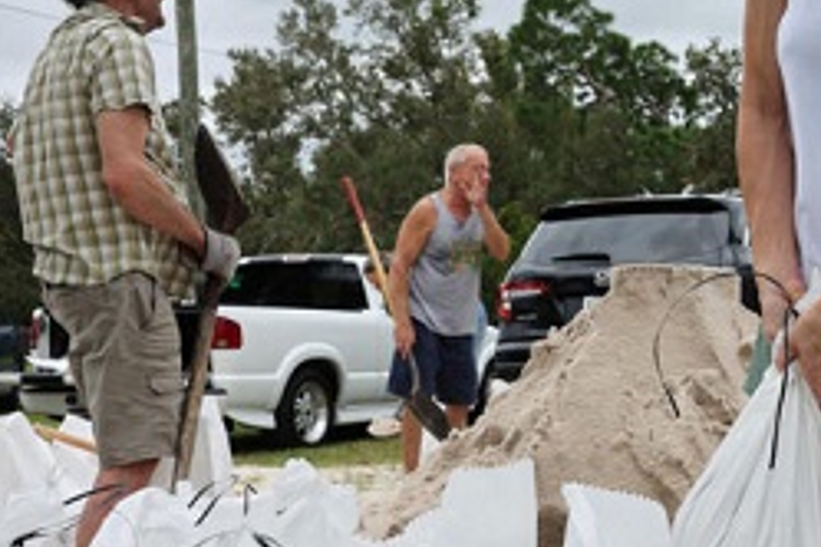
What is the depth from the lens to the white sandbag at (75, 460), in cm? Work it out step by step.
Opposite edges: (68, 414), (80, 491)
Real span across the view ≈ 29.3 cm
Span in pixels = √((80 - 68)² + (491 - 414)²) = 78 px
Focal length ≈ 1490 px
Depth = focal length · real span / span in pixels = 1490 · 29.3 / 78 = 559.7 cm
